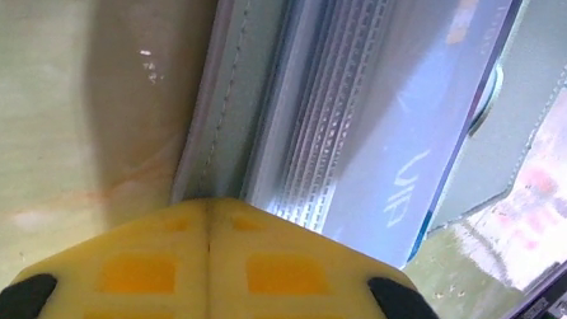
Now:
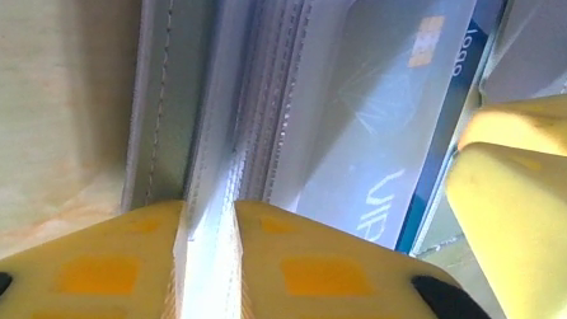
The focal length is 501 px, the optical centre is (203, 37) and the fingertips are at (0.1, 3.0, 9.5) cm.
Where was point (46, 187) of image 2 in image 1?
[128, 146]
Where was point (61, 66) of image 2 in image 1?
[158, 17]
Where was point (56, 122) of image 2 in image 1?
[147, 77]
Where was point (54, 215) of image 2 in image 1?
[131, 176]
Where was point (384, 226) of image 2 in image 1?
[407, 207]
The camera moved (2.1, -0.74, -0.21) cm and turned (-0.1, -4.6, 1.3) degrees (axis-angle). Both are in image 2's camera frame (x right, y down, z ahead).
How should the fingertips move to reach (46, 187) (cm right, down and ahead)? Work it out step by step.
Same point in image 1: (128, 146)
Lens distortion: small
Without the rotation = (128, 146) rotated by (0.1, 4.6, -1.3) degrees = (171, 145)
Disparity in x = 171 - 46 = 125 px
Pixels from centre = 171 - 203 = -32 px
Depth = (focal length * move right - pixels from centre * move ahead) / disparity = (501 * 2.1 - (-32) * (-0.21)) / 125 = (1052.1 - 6.72) / 125 = 1045.38 / 125 = 8.4 cm
Right of the camera = (x - centre x) * depth / focal length = (46 - 203) * 8.4 / 501 = -2.6 cm
Down from the camera = (y - centre y) * depth / focal length = (187 - 37) * 8.4 / 501 = 2.5 cm
Offset = (right, down, depth) - fingertips = (-2.6, 2.5, 8.4) - (0.1, 3.0, 9.5) = (-2.7, -0.5, -1.1) cm
Between the fingers? maybe
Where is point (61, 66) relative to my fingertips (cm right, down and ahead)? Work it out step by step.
Same point in image 1: (158, 17)
Lens distortion: small
Without the rotation = (158, 17) rotated by (0.1, 4.6, -1.3) degrees = (198, 17)
Disparity in x = 198 - 61 = 137 px
Pixels from centre = 198 - 203 = -5 px
Depth = (focal length * move right - pixels from centre * move ahead) / disparity = (501 * 2.1 - (-5) * (-0.21)) / 137 = (1052.1 - 1.05) / 137 = 1051.05 / 137 = 7.7 cm
Right of the camera = (x - centre x) * depth / focal length = (61 - 203) * 7.7 / 501 = -2.2 cm
Down from the camera = (y - centre y) * depth / focal length = (66 - 37) * 7.7 / 501 = 0.4 cm
Offset = (right, down, depth) - fingertips = (-2.2, 0.4, 7.7) - (0.1, 3.0, 9.5) = (-2.3, -2.6, -1.8) cm
Between the fingers? no
